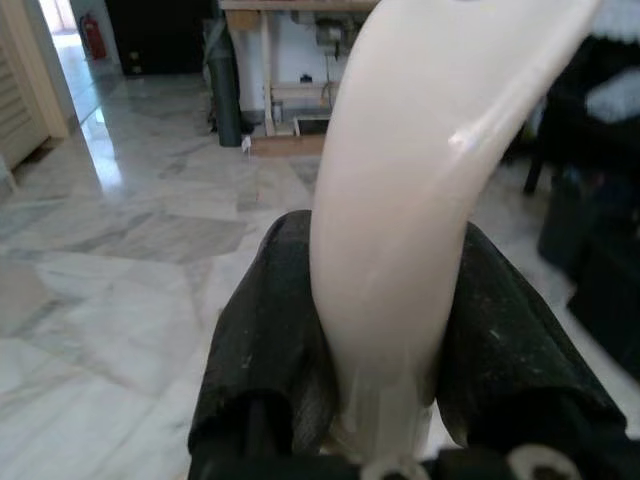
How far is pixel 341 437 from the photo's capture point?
71mm

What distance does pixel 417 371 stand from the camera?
64 mm

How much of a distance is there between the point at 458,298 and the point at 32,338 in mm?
1292

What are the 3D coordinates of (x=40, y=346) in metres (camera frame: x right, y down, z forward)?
(-0.722, 0.290, 1.035)

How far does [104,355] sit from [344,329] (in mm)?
1138

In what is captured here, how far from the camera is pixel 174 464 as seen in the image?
0.817 metres

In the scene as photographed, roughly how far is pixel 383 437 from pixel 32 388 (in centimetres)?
115.1

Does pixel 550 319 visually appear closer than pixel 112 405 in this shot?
Yes

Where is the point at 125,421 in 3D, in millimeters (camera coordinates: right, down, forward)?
(-428, 410, 878)

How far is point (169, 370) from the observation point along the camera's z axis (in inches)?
38.60

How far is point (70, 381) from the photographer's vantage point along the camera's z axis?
0.953m

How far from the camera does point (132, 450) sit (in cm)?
83.5

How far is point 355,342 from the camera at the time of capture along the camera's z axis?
0.061 meters

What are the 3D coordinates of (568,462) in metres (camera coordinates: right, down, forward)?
(0.039, 0.036, 0.064)

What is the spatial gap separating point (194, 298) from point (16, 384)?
1.483 ft

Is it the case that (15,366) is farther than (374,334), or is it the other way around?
(15,366)

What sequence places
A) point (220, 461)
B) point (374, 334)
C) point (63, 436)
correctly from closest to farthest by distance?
1. point (374, 334)
2. point (220, 461)
3. point (63, 436)

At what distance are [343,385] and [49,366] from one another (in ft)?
3.865

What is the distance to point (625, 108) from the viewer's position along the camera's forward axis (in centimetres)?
127.2

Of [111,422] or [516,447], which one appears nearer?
[516,447]

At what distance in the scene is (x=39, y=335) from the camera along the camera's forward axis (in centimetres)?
106.7

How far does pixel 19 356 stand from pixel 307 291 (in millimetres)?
1248

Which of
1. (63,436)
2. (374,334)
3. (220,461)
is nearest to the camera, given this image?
(374,334)
